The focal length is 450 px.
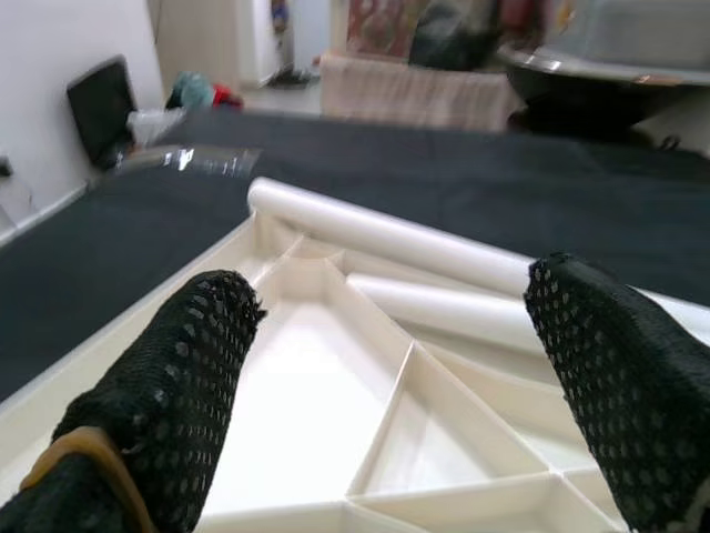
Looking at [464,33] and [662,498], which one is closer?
[662,498]

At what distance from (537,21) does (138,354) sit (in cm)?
130.7

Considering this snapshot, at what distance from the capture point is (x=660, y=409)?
0.199ft

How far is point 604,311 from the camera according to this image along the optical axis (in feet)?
0.246

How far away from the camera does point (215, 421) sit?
0.077 m

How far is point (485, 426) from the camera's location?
0.728 feet

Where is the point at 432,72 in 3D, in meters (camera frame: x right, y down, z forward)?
(0.194, -0.472, 1.119)

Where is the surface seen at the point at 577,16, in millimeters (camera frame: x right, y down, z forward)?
(397, -436, 793)

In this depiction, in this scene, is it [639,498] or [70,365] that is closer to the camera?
[639,498]

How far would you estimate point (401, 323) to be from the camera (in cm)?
28.2

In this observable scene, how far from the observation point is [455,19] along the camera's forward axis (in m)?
1.067

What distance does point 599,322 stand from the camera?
7.5 cm

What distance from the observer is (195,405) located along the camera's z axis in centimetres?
7.0

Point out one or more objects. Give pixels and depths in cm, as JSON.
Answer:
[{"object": "ribbed underside", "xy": [334, 412], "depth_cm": 23.9}, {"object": "loose leg", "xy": [388, 238], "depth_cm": 33.2}]

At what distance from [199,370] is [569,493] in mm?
194

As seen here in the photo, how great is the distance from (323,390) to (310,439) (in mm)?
29

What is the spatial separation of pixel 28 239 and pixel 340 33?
0.985 m

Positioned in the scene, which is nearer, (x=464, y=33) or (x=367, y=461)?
(x=367, y=461)
